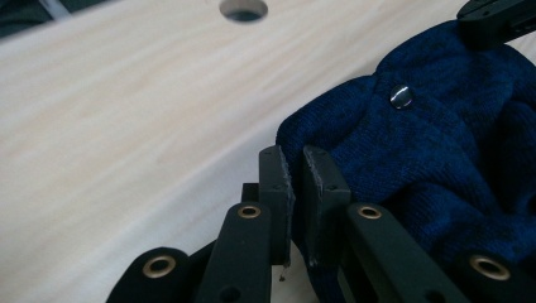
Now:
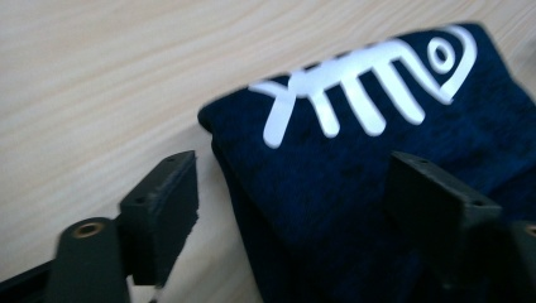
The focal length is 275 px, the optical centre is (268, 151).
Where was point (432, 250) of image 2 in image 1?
on the gripper
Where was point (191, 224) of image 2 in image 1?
on the gripper
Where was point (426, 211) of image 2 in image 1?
on the gripper
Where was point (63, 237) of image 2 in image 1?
on the gripper
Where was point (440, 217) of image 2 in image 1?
on the gripper
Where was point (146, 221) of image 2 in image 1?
on the gripper
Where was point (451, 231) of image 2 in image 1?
on the gripper
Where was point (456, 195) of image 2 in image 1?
on the gripper
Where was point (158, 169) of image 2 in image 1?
on the gripper
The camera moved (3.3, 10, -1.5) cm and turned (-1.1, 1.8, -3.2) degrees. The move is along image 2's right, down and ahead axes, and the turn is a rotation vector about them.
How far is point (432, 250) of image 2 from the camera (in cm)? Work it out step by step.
Same point in image 1: it moves with the camera, so can't triangulate
Depth ≈ 7.6 cm
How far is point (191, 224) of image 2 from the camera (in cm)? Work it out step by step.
Same point in image 1: it moves with the camera, so can't triangulate
Depth ≈ 9.3 cm
